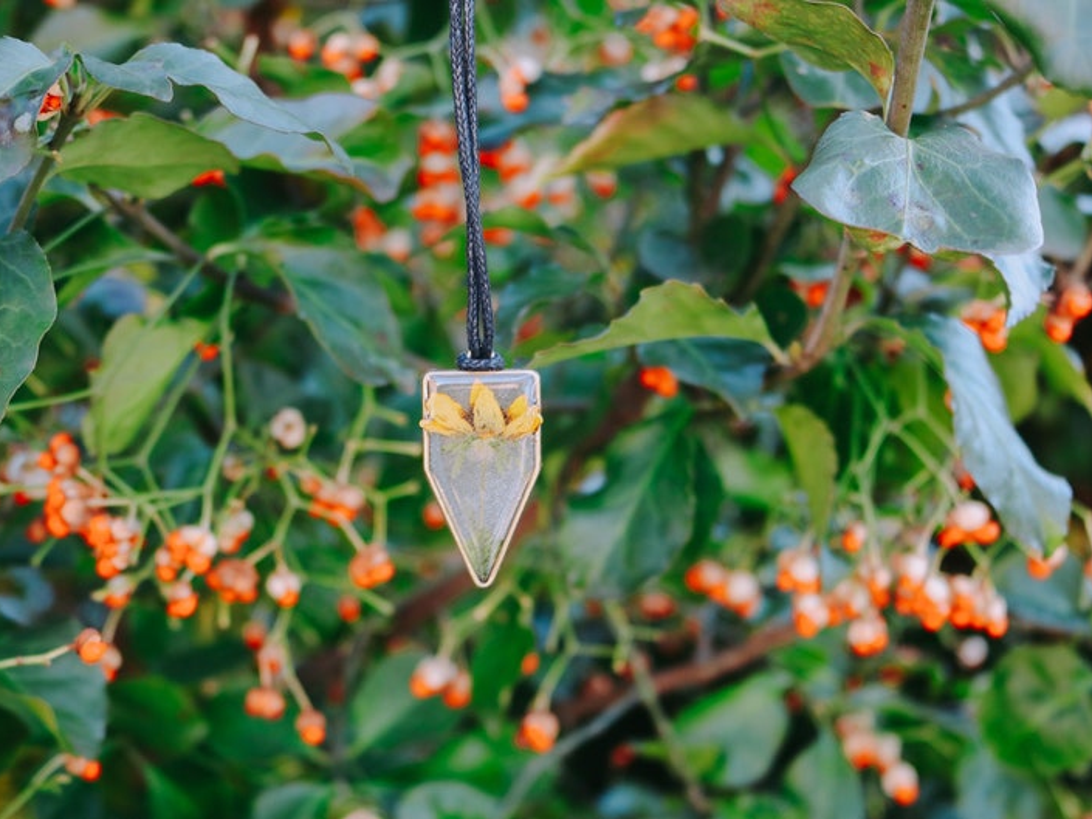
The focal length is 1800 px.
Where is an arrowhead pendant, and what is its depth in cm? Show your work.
Pixel: (482, 457)
Endpoints: (480, 373), (484, 585)
Apparent span = sqrt((484 - 480)**2 + (585 - 373)**2) = 212 px
Real span ~ 4.3 cm
Distance from the camera = focal length * real span / apparent span = 1800 * 4.3 / 212 = 36.5 cm
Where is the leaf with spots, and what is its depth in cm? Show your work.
Pixel: (923, 186)
Endpoints: (812, 161), (1038, 217)
Apparent span = sqrt((1038 - 812)**2 + (217 - 161)**2) = 233 px
Real span ~ 4.4 cm
Distance from the camera = focal length * real span / apparent span = 1800 * 4.4 / 233 = 34.0 cm
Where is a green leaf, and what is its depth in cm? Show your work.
Pixel: (206, 75)
Endpoints: (85, 56), (339, 146)
Apparent span = sqrt((339 - 85)**2 + (146 - 56)**2) = 269 px
Real span ~ 5.3 cm
Distance from the camera = focal length * real span / apparent span = 1800 * 5.3 / 269 = 35.5 cm
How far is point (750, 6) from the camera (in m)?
0.356
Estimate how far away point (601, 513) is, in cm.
47.7
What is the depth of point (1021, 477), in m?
0.407
